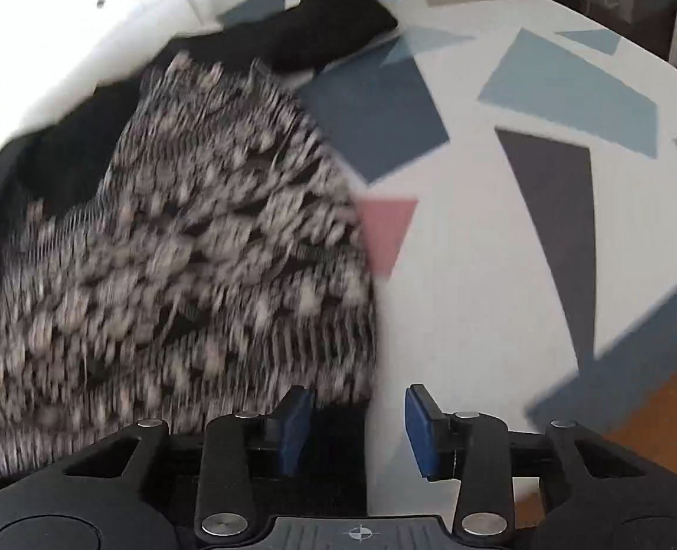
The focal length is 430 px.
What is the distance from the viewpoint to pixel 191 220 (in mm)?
281

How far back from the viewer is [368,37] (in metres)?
0.345

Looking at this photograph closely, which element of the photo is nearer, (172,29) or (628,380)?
(628,380)

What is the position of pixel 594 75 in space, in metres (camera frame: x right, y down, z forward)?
(0.185, -0.148, 0.262)

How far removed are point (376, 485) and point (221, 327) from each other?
114 millimetres

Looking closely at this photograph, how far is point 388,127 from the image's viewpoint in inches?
11.46

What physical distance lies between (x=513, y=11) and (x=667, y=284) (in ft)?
0.953

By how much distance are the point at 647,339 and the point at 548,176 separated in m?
0.109

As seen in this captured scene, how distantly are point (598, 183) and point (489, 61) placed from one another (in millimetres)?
144

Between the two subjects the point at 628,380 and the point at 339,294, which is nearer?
the point at 628,380

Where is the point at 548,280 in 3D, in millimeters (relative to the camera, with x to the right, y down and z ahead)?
(101, 2, 199)

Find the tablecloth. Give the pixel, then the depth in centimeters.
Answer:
(494,245), 21.9 centimeters

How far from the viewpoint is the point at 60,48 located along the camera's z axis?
0.450 m

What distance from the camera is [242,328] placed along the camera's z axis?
0.735 ft

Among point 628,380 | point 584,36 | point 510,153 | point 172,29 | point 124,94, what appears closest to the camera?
point 628,380

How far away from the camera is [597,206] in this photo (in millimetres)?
209

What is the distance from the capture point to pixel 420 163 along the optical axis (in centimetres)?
26.3

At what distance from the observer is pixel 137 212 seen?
11.97 inches
